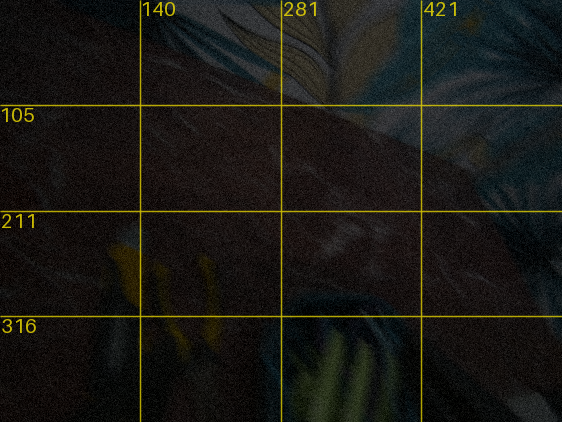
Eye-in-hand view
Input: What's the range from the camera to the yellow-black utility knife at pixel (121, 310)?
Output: 7.9 inches
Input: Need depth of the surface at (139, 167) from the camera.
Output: 11.2 inches
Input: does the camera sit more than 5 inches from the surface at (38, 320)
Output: yes
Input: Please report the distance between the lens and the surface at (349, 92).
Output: 19.2 inches
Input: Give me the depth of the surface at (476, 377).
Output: 13.7 inches
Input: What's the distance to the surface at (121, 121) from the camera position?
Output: 11.9 inches
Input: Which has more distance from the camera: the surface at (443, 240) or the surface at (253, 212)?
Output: the surface at (443, 240)
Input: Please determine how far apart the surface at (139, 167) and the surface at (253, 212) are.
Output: 5.6 inches
